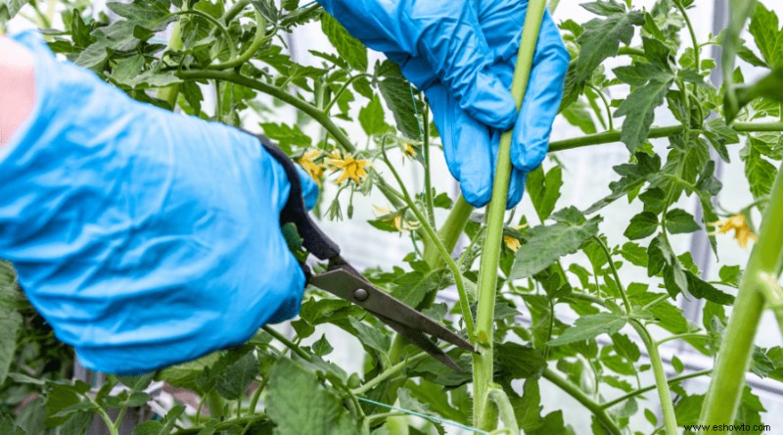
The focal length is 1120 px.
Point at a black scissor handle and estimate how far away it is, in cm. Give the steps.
Position in the image: (299, 208)
Endpoints: (266, 137), (324, 259)
Size in the image = √((324 - 266)² + (259 - 137)²) = 135 px
True size ≈ 7.1 cm
Distance from the camera = focal length · true size / size in the image = 1120 · 7.1 / 135 = 58.9 cm
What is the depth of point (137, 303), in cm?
53.2
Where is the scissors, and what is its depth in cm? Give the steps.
Position in the image: (354, 280)
Endpoints: (256, 135), (456, 370)
Size in the image = √((456 - 256)² + (370 - 135)²) = 309 px
True size ≈ 15.9 cm
Distance from the camera = focal length · true size / size in the image = 1120 · 15.9 / 309 = 57.6 cm
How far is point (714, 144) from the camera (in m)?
0.599
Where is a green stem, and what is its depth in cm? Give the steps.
Position in the image: (439, 248)
Endpoints: (383, 146), (473, 340)
Size in the image = √((473 - 383)² + (340 - 146)²) = 214 px
True size ≈ 10.6 cm
Distance from the camera = focal length · true size / size in the image = 1120 · 10.6 / 214 = 55.5 cm
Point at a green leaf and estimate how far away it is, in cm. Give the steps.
Position in the image: (550, 245)
Endpoints: (511, 267), (601, 217)
Size in the image = √((601 - 511)² + (267 - 217)²) = 103 px
True size ≈ 5.2 cm
Distance from the camera = focal length · true size / size in the image = 1120 · 5.2 / 103 = 56.5 cm
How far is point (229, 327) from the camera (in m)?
0.542
